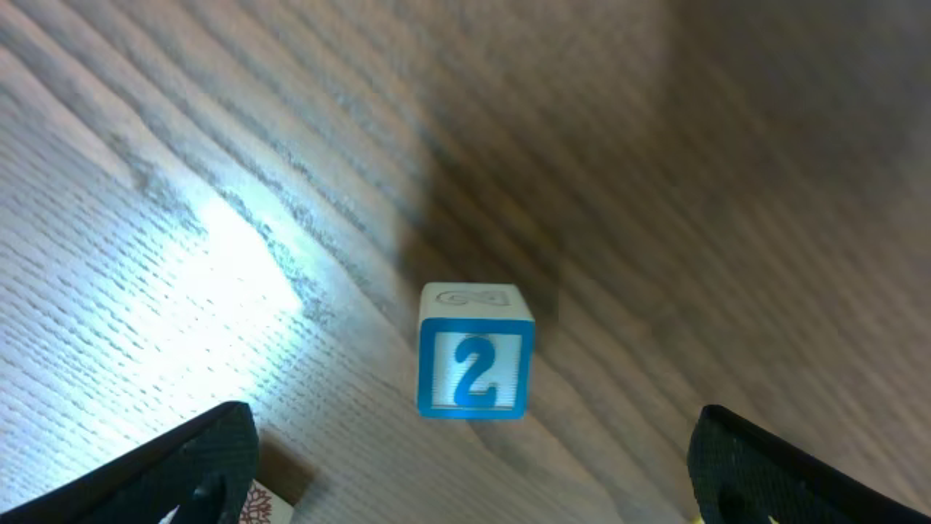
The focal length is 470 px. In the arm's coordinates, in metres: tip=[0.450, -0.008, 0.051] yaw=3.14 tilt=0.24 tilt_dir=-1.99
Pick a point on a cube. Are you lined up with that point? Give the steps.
Cube: at (476, 319)
Where the gripper would land: (454, 363)
Offset right in the picture ≈ 0.006 m
Offset up in the picture ≈ 0.012 m
Picture right, in the arm's axes = (cos(yaw), sin(yaw)) = (cos(3.14), sin(3.14)) = (-1.000, 0.002)
Picture up, in the arm's axes = (-sin(yaw), cos(yaw)) = (-0.002, -1.000)
Move = offset right × picture right + offset up × picture up = 0.006 × (-1.000, 0.002) + 0.012 × (-0.002, -1.000) = (-0.006, -0.012) m
New position = tip + move = (0.450, -0.008) + (-0.006, -0.012) = (0.444, -0.020) m
Length of the move = √((-0.006)² + (-0.012)²) = 0.013 m
Lined up (within 0.02 m)? 0.013 < 0.02, so yes
